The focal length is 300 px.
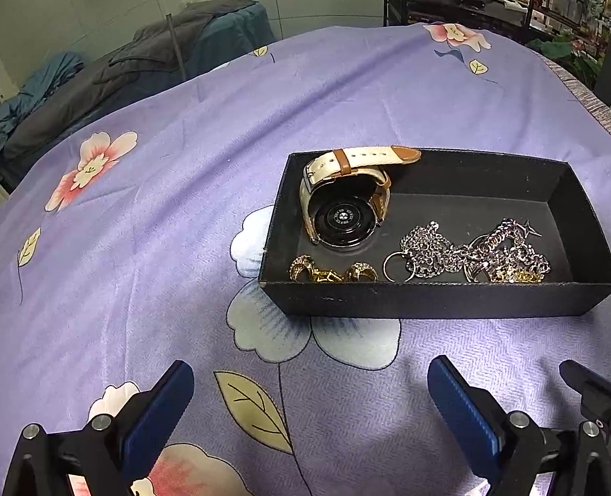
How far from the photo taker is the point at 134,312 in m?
0.187

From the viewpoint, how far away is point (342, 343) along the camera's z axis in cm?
15.2

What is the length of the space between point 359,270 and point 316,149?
123 millimetres

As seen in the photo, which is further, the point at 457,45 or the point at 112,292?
the point at 457,45

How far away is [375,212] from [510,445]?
0.153 m

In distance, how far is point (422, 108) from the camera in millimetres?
247

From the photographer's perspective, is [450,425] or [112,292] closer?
[450,425]

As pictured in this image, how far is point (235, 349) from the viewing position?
16.2 cm

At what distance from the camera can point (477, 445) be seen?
0.061 metres

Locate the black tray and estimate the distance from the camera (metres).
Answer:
(445, 297), 0.123 metres

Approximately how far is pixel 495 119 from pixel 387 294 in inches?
9.24

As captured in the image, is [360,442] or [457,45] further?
[457,45]

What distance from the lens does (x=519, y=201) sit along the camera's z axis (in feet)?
0.567

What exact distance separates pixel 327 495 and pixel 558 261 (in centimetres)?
20.0

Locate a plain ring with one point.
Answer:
(399,266)

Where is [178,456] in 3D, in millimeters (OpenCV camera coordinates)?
(-75, 118, 126)

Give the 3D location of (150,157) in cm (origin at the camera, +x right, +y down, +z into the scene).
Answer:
(-15.9, -9.7, 26.4)

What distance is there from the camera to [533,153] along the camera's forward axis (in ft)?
0.628

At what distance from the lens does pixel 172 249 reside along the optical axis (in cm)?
21.1

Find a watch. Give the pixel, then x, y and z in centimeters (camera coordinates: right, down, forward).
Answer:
(347, 207), at (2.7, -2.6, 18.7)
